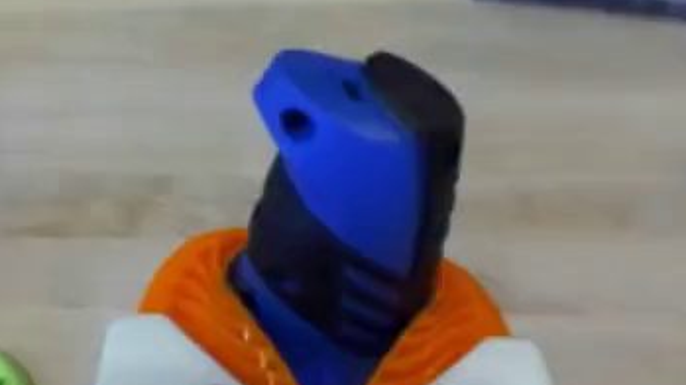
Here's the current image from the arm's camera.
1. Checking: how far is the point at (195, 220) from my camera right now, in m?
0.465 m
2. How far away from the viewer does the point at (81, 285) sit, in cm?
44.7 cm
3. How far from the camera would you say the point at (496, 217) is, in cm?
46.2 cm
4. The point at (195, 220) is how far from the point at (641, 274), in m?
0.281 m
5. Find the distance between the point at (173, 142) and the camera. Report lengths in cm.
49.1 cm
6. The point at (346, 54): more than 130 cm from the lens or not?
No
